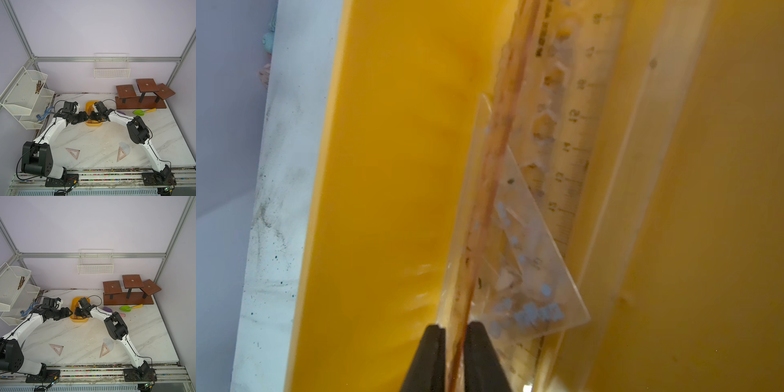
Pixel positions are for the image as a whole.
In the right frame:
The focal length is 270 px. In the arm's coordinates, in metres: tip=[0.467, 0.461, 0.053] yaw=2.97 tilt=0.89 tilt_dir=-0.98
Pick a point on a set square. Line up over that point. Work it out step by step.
Set square: at (525, 260)
Going straight down, the gripper lands at: (482, 323)
Error right in the picture: about 0.019 m
Error up in the picture: about 0.025 m
Picture right, in the arm's axes = (cos(yaw), sin(yaw)) = (cos(2.97), sin(2.97)) = (-0.985, 0.171)
Picture up, in the arm's axes = (-sin(yaw), cos(yaw)) = (-0.171, -0.985)
Move = error right * picture right + error up * picture up = 0.019 * (-0.985, 0.171) + 0.025 * (-0.171, -0.985) = (-0.023, -0.021) m
New position = tip + move = (0.467, 0.461) + (-0.023, -0.021) = (0.444, 0.440) m
Length of the move = sqrt((-0.023)^2 + (-0.021)^2) = 0.031 m
Already lined up (within 0.02 m)? 0.031 >= 0.02, so no
